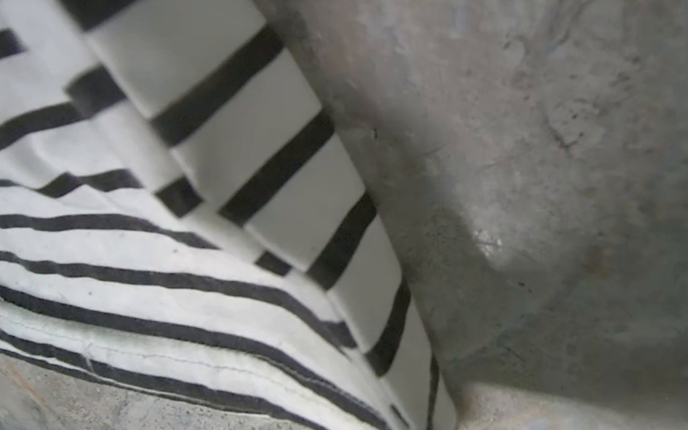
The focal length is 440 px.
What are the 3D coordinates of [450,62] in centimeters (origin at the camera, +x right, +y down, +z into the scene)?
(2.1, -2.7, 8.2)

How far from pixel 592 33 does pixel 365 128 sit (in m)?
0.047

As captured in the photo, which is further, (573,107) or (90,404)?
(90,404)

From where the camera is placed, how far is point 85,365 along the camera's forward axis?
0.188m

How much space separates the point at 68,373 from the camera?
21.4 cm

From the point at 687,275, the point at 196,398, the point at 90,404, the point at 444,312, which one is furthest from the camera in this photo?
the point at 90,404

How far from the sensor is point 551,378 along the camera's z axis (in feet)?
0.312

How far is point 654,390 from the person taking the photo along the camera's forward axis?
0.274ft

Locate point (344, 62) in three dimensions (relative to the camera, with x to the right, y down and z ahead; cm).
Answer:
(0.1, -3.0, 9.4)

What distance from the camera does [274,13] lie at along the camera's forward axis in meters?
0.098

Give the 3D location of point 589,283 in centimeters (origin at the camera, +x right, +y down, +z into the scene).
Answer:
(5.0, 1.3, 8.3)

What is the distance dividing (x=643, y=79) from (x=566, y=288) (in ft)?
0.134

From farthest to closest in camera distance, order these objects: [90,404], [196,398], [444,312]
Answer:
[90,404]
[196,398]
[444,312]

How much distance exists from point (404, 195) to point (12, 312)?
0.173 m

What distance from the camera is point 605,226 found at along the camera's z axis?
78 millimetres

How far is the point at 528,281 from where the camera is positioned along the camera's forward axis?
0.294 feet

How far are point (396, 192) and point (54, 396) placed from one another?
8.58 inches

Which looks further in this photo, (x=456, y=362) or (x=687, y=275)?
(x=456, y=362)

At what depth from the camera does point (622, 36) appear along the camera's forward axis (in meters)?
0.066

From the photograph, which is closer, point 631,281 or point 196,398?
point 631,281

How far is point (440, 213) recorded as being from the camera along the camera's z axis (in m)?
0.095
